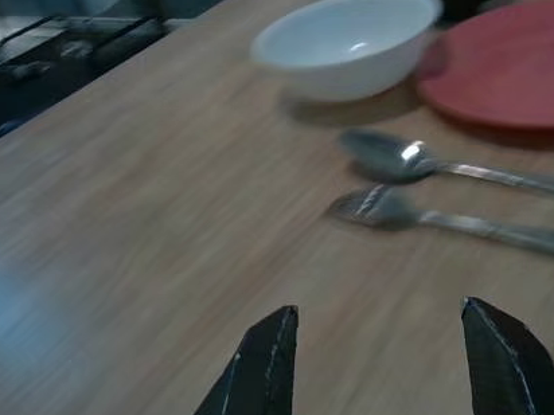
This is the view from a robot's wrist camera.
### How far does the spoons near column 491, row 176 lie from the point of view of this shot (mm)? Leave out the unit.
328

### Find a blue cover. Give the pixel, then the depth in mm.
Not in the image

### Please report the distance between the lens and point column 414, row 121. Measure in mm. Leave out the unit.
415

